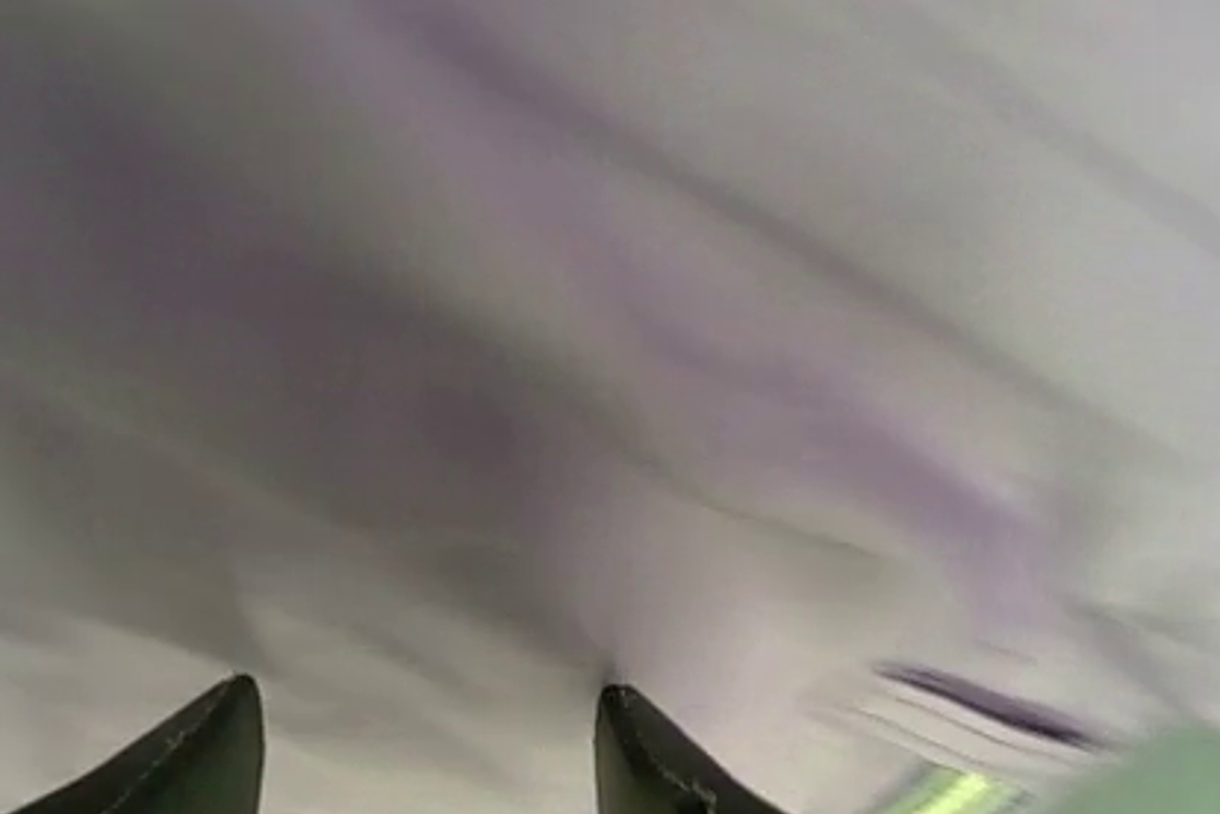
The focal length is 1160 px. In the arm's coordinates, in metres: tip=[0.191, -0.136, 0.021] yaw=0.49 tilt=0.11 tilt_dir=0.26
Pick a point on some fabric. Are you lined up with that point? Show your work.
Fabric: at (814, 296)
Spot straight below the gripper: (421, 678)
Offset right in the picture: about 0.040 m
Offset up in the picture: about 0.058 m
Picture right, in the arm's axes = (cos(yaw), sin(yaw)) = (cos(0.49), sin(0.49)) = (0.882, 0.471)
Picture up, in the arm's axes = (-sin(yaw), cos(yaw)) = (-0.471, 0.882)
Move = offset right * picture right + offset up * picture up = 0.040 * (0.882, 0.471) + 0.058 * (-0.471, 0.882) = (0.008, 0.070) m
New position = tip + move = (0.191, -0.136) + (0.008, 0.070) = (0.199, -0.066) m
Distance to move = sqrt(0.008^2 + 0.070^2) = 0.070 m
Lined up (within 0.02 m)? 0.070 >= 0.02, so no
